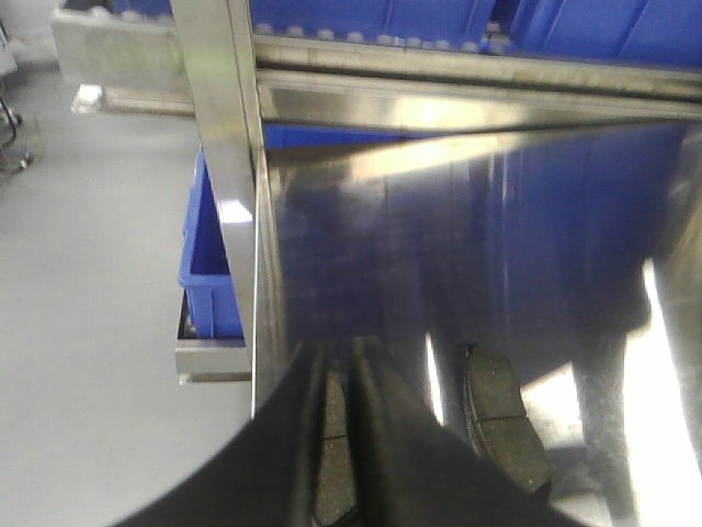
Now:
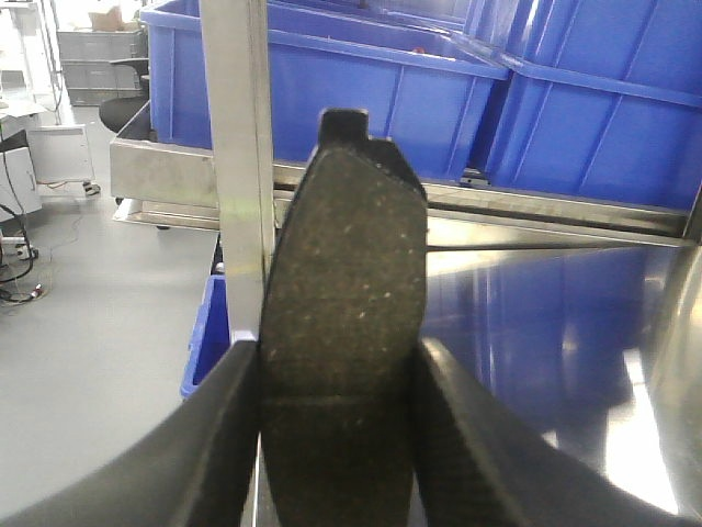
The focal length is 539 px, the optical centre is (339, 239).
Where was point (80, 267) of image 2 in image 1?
[67, 133]
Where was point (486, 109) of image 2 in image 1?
out of view
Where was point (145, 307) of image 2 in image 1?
[140, 175]
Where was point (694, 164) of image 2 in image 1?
out of view
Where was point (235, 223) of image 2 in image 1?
[213, 114]
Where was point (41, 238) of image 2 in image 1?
[22, 102]
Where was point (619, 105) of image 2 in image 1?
out of view
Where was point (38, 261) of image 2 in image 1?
[23, 128]
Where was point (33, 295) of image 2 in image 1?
[23, 165]
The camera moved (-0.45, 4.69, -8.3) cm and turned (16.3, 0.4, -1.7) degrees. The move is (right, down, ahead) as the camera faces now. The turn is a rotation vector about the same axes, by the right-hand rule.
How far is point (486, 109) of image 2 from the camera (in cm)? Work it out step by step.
Match in image 1: out of view, so can't triangulate
Depth ~ 78.1 cm
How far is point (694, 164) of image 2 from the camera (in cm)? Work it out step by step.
Match in image 1: out of view, so can't triangulate
Depth ~ 75.9 cm
